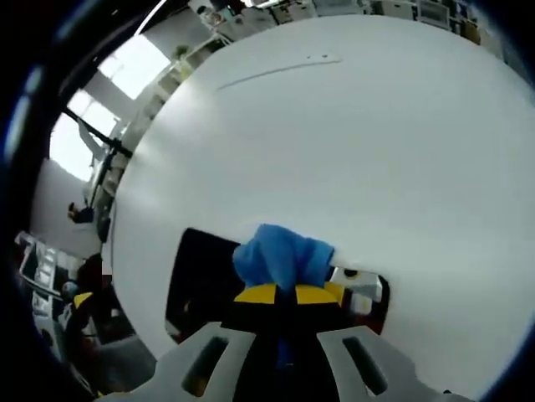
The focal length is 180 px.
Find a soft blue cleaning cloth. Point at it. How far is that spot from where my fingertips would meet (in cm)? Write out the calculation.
Where the fingertips would meet: pixel (293, 277), depth ≈ 12.8 cm
Soft blue cleaning cloth: pixel (287, 259), depth ≈ 11.0 cm
Ahead = object depth − fingertip depth = 11.0 − 12.8 = -1.8 cm
Right of the fingertips ≈ -0.6 cm
Down from the fingertips ≈ -2.1 cm
Distance = √(ahead² + right² + down²) = √((-1.8)² + (-0.6)² + (-2.1)²) = 2.8 cm
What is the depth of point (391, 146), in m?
0.14
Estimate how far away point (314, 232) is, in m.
0.14
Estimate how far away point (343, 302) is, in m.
0.11
